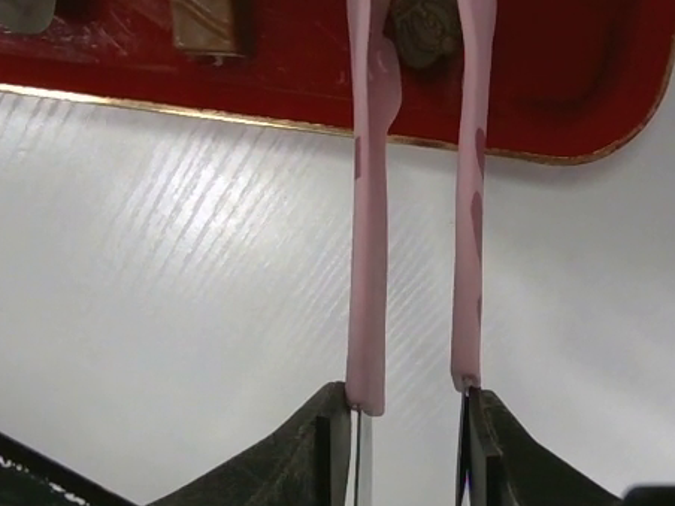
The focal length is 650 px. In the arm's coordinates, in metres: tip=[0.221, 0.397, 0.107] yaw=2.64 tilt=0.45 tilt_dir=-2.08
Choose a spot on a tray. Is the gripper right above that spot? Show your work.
Tray: at (589, 23)
Where the gripper would land: (421, 262)
Offset right in the image ~ 0.054 m
Offset up in the image ~ 0.081 m
Image right, in the arm's axes = (cos(yaw), sin(yaw)) = (cos(2.64), sin(2.64)) = (-0.877, 0.481)
Image up, in the arm's axes = (-sin(yaw), cos(yaw)) = (-0.481, -0.877)
Move = offset right * image right + offset up * image up = 0.054 * (-0.877, 0.481) + 0.081 * (-0.481, -0.877) = (-0.086, -0.045) m
Target = tip + move = (0.221, 0.397) + (-0.086, -0.045) = (0.135, 0.352) m
Distance to move = sqrt((-0.086)**2 + (-0.045)**2) = 0.097 m
Lined up (within 0.02 m)? 0.097 >= 0.02, so no
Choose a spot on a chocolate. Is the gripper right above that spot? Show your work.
Chocolate: at (197, 5)
Where the gripper would land: (421, 262)
Offset right in the image ~ -0.063 m
Offset up in the image ~ 0.086 m
Image right, in the arm's axes = (cos(yaw), sin(yaw)) = (cos(2.64), sin(2.64)) = (-0.877, 0.481)
Image up, in the arm's axes = (-sin(yaw), cos(yaw)) = (-0.481, -0.877)
Move = offset right * image right + offset up * image up = -0.063 * (-0.877, 0.481) + 0.086 * (-0.481, -0.877) = (0.014, -0.106) m
Target = tip + move = (0.221, 0.397) + (0.014, -0.106) = (0.235, 0.291) m
Distance to move = sqrt(0.014**2 + (-0.106)**2) = 0.107 m
Lined up (within 0.02 m)? 0.107 >= 0.02, so no
